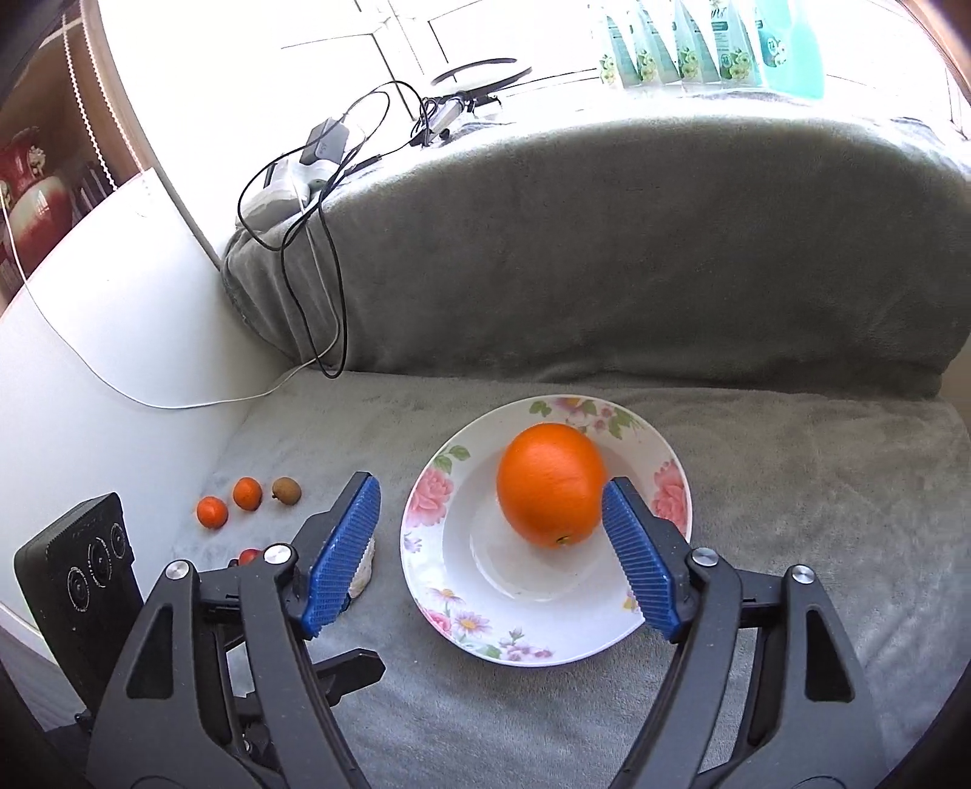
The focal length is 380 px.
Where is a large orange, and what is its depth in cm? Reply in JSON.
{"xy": [551, 477], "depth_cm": 18.8}
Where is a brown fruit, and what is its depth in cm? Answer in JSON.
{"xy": [288, 491], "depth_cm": 31.8}
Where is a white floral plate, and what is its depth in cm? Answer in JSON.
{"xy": [510, 601], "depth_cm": 19.7}
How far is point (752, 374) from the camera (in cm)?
23.8
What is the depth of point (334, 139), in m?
0.35
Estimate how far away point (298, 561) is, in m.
0.07
